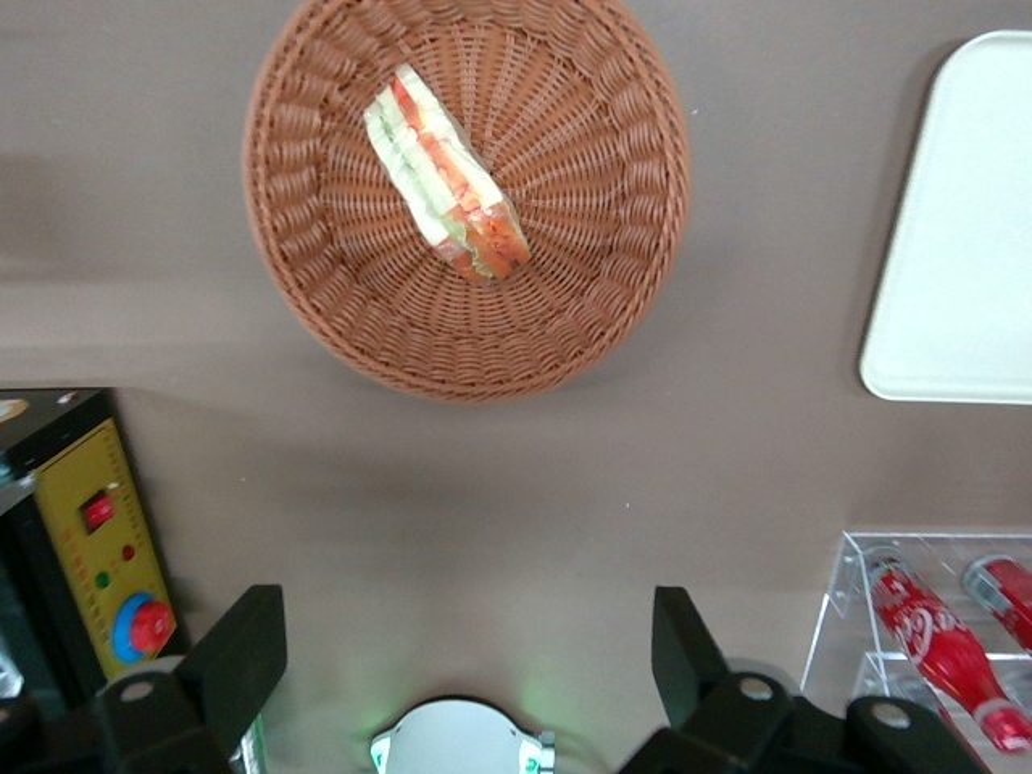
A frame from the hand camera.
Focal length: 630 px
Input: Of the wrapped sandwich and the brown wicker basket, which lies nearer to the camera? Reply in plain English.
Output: For the wrapped sandwich versus the brown wicker basket, closer to the camera is the wrapped sandwich.
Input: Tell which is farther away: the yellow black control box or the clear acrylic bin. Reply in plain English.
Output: Checking the yellow black control box against the clear acrylic bin, the farther from the camera turns out to be the clear acrylic bin.
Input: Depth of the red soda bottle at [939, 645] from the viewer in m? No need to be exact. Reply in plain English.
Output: Judging by eye, the red soda bottle at [939, 645] is 0.48 metres from the camera.
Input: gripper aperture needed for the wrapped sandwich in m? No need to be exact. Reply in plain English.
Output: To fit around the wrapped sandwich, the fingers should spread 0.05 metres.
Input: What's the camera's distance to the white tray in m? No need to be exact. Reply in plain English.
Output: Seen from the camera, the white tray lies at a depth of 0.49 metres.
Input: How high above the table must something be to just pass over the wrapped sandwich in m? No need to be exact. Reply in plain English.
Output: Measured up from the table, the highest point of the wrapped sandwich is at 0.12 metres.
